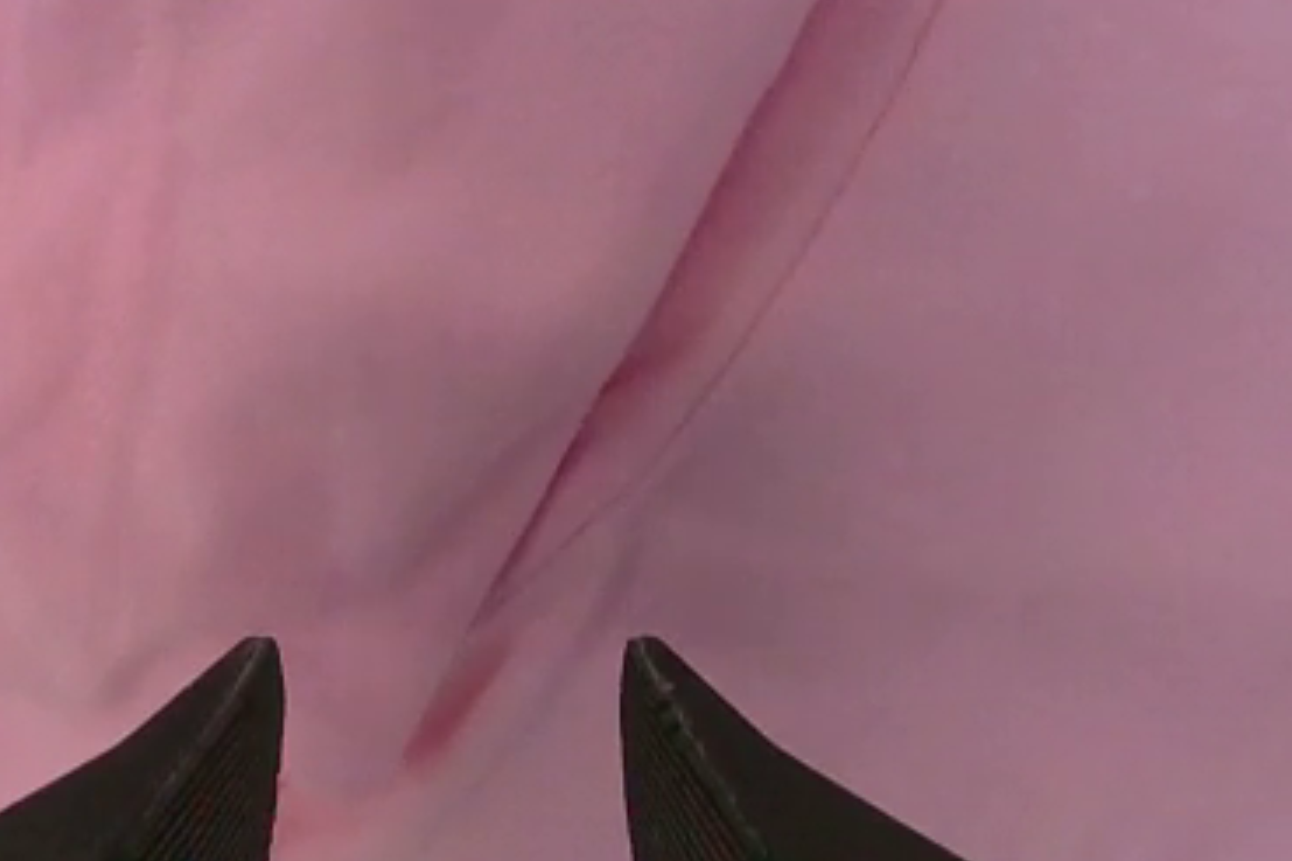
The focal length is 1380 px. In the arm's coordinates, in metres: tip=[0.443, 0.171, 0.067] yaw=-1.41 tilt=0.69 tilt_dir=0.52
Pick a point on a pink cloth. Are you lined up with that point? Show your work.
Pink cloth: pixel (866, 166)
Spot straight below the gripper: (547, 553)
Gap right in the image ~ 0.040 m
Gap up in the image ~ 0.052 m
Image right, in the arm's axes = (cos(yaw), sin(yaw)) = (cos(-1.41), sin(-1.41)) = (0.160, -0.987)
Image up, in the arm's axes = (-sin(yaw), cos(yaw)) = (0.987, 0.160)
Move = gap right * image right + gap up * image up = 0.040 * (0.160, -0.987) + 0.052 * (0.987, 0.160) = (0.058, -0.031) m
Goal = tip + move = (0.443, 0.171) + (0.058, -0.031) = (0.501, 0.140) m
Length of the move = sqrt(0.058**2 + (-0.031)**2) = 0.066 m
Lined up (within 0.02 m)? 0.066 >= 0.02, so no
